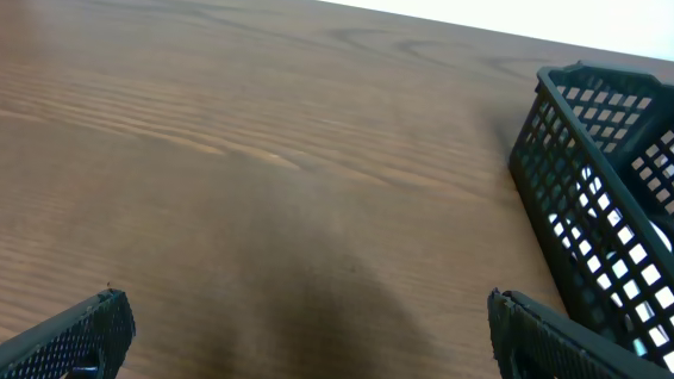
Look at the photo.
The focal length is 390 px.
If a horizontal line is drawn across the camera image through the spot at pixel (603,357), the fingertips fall above it.
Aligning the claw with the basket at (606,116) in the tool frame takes 256 mm right and 25 mm down.
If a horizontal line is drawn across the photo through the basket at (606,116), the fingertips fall below it.
